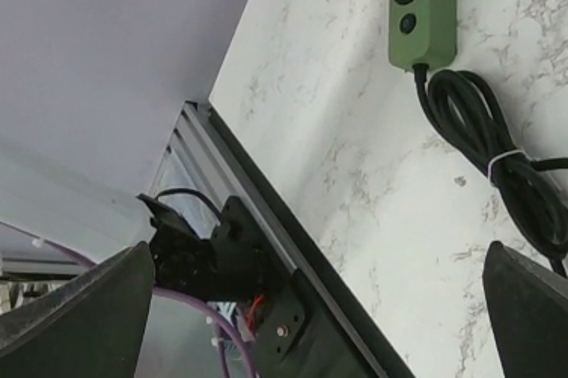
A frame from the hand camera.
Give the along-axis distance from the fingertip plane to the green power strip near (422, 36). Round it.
Roughly 29 centimetres.
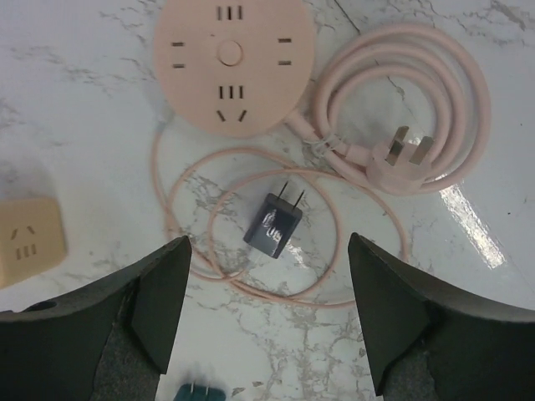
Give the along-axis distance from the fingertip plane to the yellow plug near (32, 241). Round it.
Roughly 5 centimetres.
